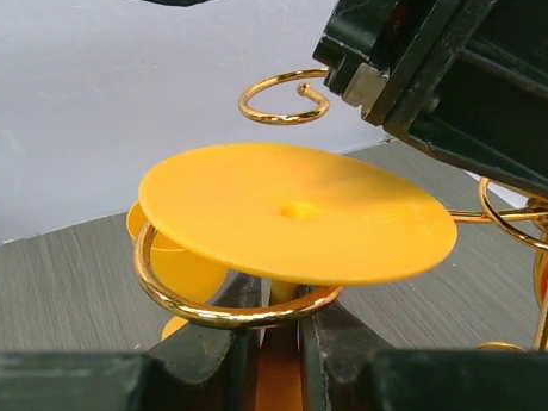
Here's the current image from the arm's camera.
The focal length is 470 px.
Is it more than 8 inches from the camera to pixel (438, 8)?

No

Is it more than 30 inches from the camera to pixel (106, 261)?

No

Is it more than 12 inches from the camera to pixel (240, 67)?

Yes

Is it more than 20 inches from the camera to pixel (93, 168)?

Yes

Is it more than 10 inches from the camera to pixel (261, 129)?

Yes

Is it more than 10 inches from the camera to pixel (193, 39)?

Yes

